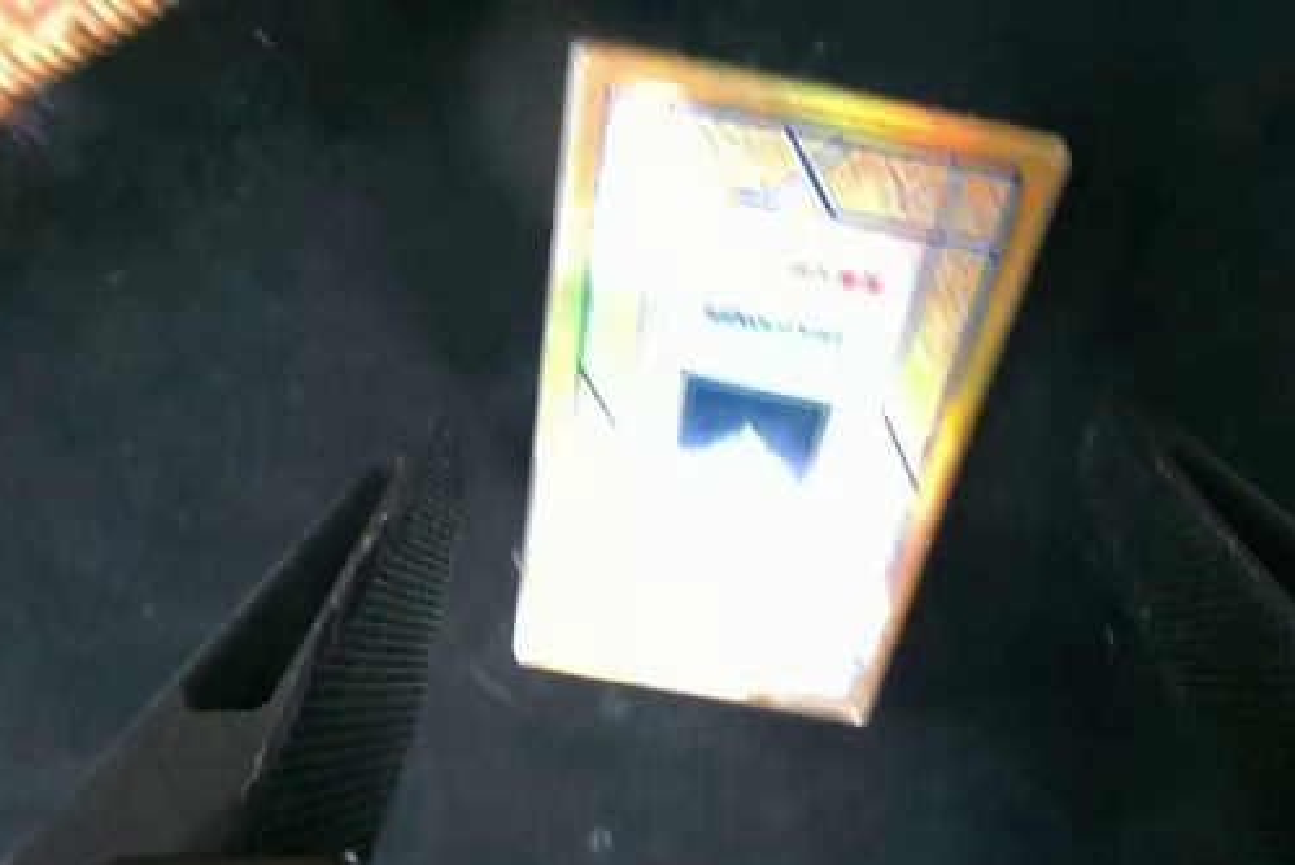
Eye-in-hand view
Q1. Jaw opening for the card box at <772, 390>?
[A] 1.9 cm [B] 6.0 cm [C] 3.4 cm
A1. B

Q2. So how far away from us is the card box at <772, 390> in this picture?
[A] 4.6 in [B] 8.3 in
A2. A

